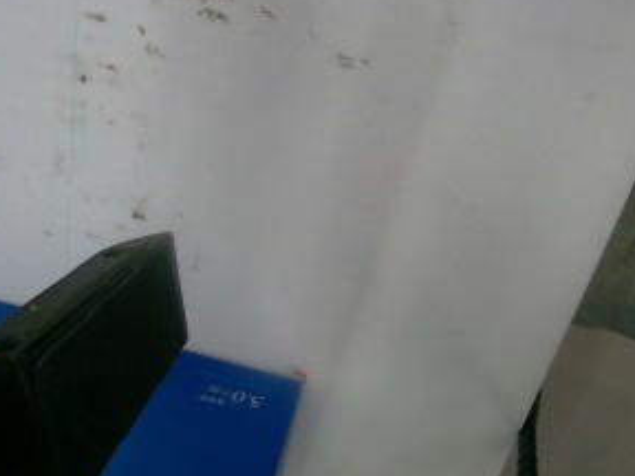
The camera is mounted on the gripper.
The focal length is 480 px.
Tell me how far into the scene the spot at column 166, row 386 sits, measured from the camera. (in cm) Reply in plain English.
Close to 27.6 centimetres.
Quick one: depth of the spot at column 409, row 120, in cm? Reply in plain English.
24.1 centimetres from the camera.
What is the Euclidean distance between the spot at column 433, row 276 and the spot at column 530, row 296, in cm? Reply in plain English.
Somewhere around 5.7 centimetres.
